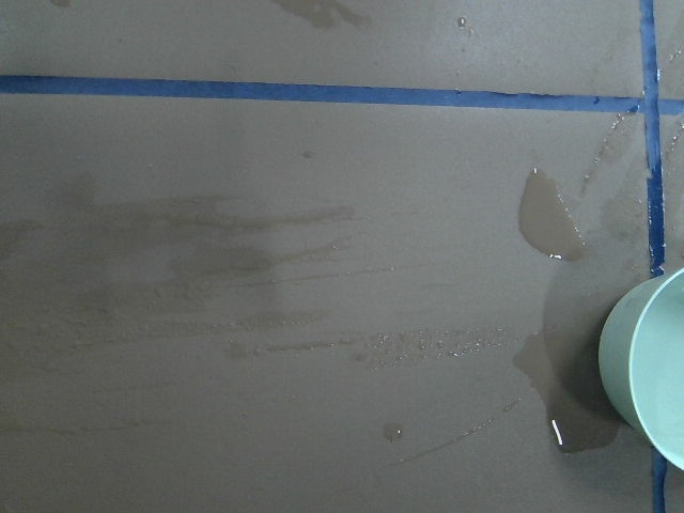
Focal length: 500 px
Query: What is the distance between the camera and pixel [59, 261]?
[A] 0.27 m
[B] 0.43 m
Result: A
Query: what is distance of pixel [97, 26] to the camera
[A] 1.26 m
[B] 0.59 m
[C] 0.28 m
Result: C
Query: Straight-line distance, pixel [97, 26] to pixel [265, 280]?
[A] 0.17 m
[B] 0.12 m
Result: A
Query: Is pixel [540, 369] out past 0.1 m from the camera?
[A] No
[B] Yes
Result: B
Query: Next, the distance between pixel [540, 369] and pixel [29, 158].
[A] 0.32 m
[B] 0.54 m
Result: A
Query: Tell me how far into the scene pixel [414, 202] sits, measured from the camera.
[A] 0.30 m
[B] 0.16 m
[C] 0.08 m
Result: A
